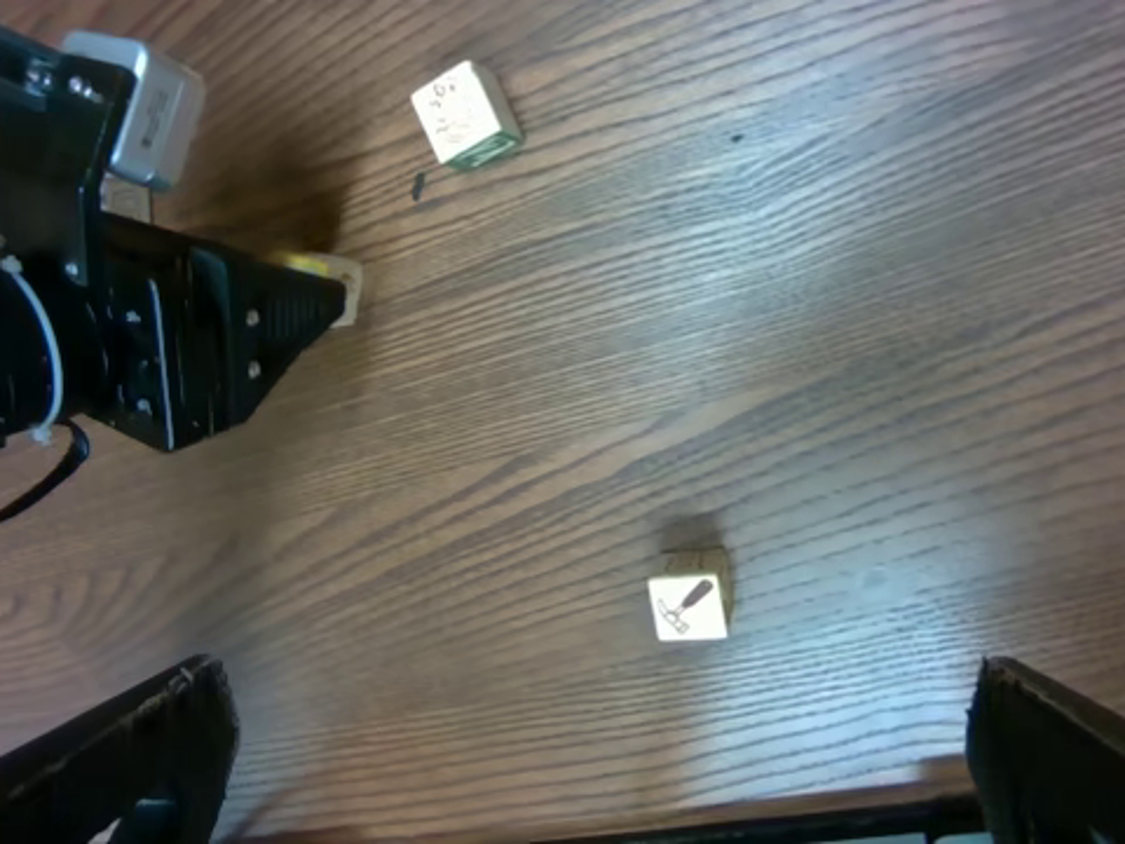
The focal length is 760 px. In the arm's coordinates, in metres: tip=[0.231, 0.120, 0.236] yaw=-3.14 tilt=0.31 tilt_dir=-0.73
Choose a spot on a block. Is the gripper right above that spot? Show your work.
Block: at (690, 594)
Where the gripper would land: (734, 378)
Error right in the image ~ -0.012 m
Error up in the image ~ -0.088 m
Image right, in the arm's axes = (cos(yaw), sin(yaw)) = (cos(-3.14), sin(-3.14)) = (-1.000, -0.002)
Image up, in the arm's axes = (-sin(yaw), cos(yaw)) = (0.002, -1.000)
Move = error right * image right + error up * image up = -0.012 * (-1.000, -0.002) + (-0.088) * (0.002, -1.000) = (0.012, 0.088) m
Target = tip + move = (0.231, 0.120) + (0.012, 0.088) = (0.243, 0.208) m
Distance to move = sqrt(0.012**2 + 0.088**2) = 0.089 m
Lined up (within 0.02 m)? 0.089 >= 0.02, so no
